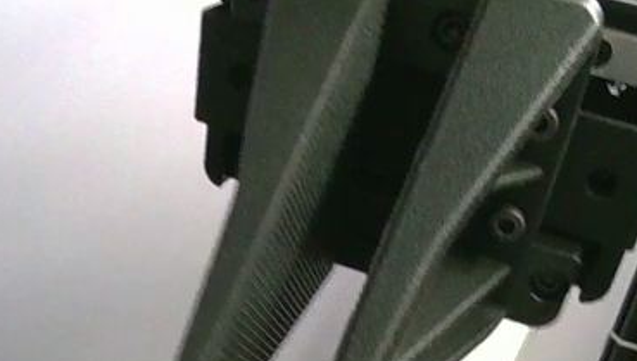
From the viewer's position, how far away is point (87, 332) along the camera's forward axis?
73.2 cm

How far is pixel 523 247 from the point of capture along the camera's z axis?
146 millimetres

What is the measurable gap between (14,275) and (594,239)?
2.200 ft

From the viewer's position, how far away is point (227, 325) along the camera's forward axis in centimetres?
10.9

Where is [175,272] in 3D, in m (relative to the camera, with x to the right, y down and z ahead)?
(-0.136, 0.089, 0.725)

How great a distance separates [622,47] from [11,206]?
0.657 metres

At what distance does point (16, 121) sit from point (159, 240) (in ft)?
0.538

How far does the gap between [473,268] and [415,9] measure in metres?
0.049

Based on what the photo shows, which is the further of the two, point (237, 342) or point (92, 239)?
point (92, 239)

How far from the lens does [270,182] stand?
11.4 centimetres

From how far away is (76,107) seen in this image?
0.698 metres

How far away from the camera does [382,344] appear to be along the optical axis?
10.8 cm

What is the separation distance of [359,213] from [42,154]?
620 mm

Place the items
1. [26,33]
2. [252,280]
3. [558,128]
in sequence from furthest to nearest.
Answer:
[26,33] > [558,128] > [252,280]

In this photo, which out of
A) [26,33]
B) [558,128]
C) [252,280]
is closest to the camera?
[252,280]

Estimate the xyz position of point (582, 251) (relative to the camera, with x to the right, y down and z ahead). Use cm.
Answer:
(5.5, 1.5, 15.2)

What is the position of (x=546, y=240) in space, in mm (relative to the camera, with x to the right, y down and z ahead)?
(47, 13, 153)

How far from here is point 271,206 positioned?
0.112m

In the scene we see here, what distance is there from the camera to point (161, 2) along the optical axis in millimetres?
682

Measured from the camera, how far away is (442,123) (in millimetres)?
116

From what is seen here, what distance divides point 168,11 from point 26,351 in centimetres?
35.1

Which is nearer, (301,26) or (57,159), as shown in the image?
(301,26)

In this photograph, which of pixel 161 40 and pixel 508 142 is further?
pixel 161 40
